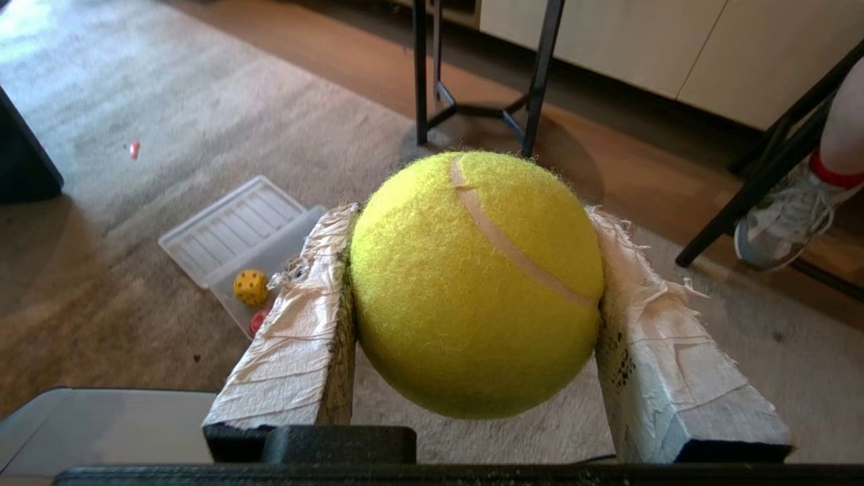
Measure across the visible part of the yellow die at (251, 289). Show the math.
Real span: about 7.0 cm
Edge pixels: (251, 269), (251, 306)
Apparent span = 306 - 269 = 37 px
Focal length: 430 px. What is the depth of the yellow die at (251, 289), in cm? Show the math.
Distance from the camera = focal length * real span / apparent span = 430 * 7.0 / 37 = 81.4 cm
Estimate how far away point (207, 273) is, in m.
0.896
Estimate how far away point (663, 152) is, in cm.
116.0
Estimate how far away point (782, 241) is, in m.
0.776
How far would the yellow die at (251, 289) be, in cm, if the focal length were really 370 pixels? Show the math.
Distance from the camera = focal length * real span / apparent span = 370 * 7.0 / 37 = 70.0 cm
